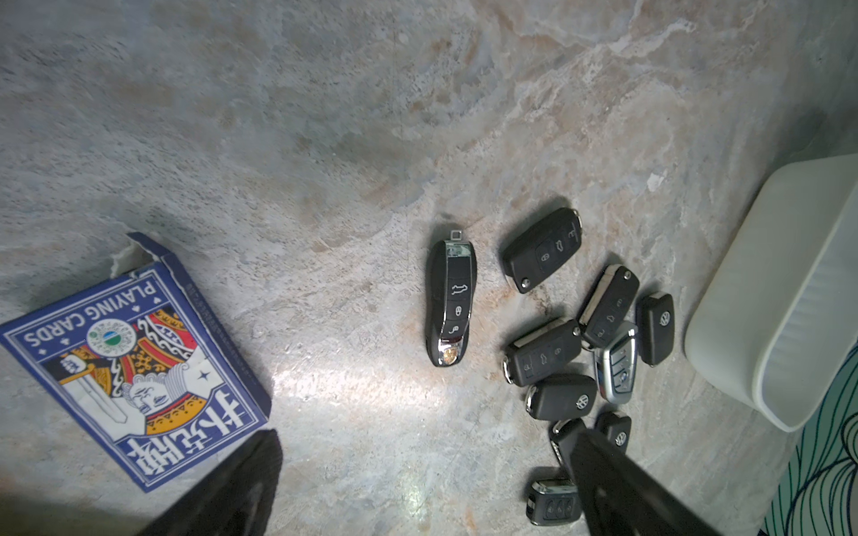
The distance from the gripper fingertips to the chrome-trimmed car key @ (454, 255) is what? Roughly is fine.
10 cm

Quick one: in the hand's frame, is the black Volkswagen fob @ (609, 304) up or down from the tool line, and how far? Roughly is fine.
4 cm down

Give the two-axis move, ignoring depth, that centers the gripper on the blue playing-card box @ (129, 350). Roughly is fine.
12 cm left / 0 cm up

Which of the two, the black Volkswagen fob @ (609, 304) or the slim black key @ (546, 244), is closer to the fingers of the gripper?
The slim black key

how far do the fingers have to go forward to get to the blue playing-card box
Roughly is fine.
4 cm

